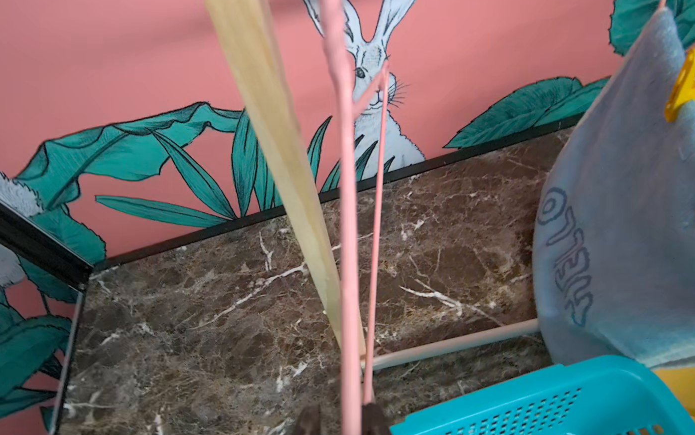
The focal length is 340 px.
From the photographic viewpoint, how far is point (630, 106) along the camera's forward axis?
30.7 cm

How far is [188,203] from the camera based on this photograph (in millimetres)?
521

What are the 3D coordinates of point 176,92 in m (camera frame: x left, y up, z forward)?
(0.206, 0.139, 0.400)

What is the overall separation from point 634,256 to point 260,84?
31.4 centimetres

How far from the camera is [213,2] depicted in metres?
0.078

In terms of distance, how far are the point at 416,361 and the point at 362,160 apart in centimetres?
29.7

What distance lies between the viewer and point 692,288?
22.3 centimetres

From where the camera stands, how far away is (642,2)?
0.498 meters

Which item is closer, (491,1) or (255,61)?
(255,61)

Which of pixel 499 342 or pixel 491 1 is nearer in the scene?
pixel 499 342

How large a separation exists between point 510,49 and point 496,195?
19.2 cm

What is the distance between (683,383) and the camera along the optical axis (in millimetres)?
352

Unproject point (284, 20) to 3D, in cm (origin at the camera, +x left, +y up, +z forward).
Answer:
(7.1, 20.5, 37.9)

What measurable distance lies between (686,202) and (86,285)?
701 millimetres

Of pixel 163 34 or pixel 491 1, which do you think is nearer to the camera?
pixel 163 34

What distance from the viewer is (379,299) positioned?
44.0cm

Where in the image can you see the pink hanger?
(346,248)

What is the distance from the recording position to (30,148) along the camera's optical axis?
39.5 centimetres
